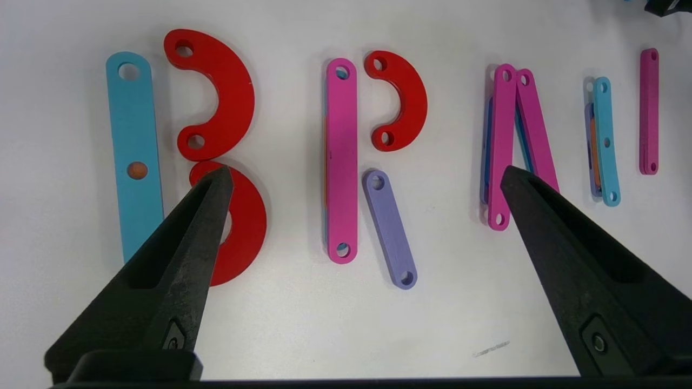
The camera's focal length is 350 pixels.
**Question:** The pink strip located at <342, 98>: how wide?
**Answer:** ~20 mm

**Question:** Is the blue strip located at <131, 93> nearer to the camera than the pink strip located at <342, 98>, or the other way round?
**Answer:** the blue strip

**Question:** What is the real-world size of the pink strip located at <342, 98> at its longest?
**Answer:** ~131 mm

**Question:** Please give distance of the blue strip located at <131, 93> from the pink strip located at <342, 98>.
**Answer:** ~117 mm

